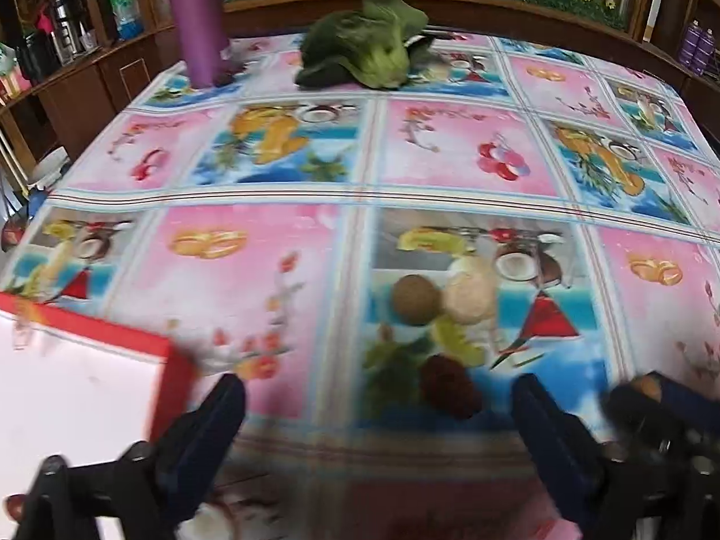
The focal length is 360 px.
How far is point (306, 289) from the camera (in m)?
0.176
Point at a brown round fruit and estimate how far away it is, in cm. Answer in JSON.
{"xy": [414, 296], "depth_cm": 15.5}
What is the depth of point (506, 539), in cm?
10.6
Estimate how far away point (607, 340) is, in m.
0.157
